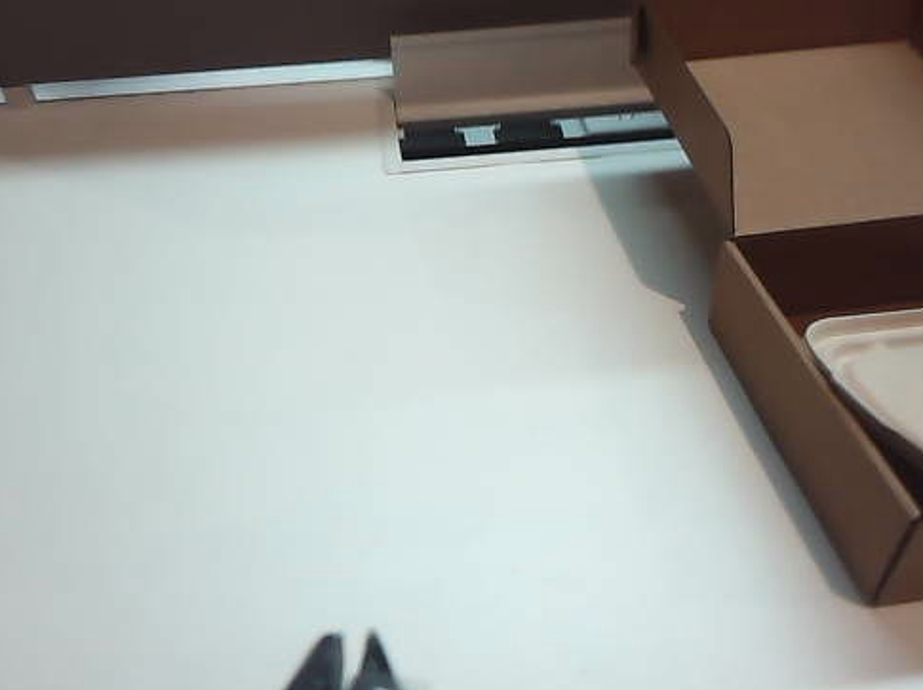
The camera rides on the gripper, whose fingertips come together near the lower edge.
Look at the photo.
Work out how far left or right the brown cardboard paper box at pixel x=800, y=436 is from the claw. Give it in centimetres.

right 18.0

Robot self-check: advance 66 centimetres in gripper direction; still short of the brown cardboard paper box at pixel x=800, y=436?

no

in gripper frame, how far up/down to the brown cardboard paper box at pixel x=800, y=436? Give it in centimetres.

down 16.9

